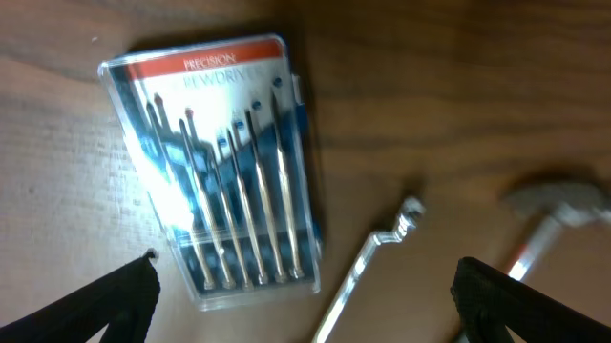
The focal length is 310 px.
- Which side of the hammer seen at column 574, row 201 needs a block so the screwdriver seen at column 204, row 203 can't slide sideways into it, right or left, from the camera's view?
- left
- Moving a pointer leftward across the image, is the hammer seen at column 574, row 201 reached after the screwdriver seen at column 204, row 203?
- no
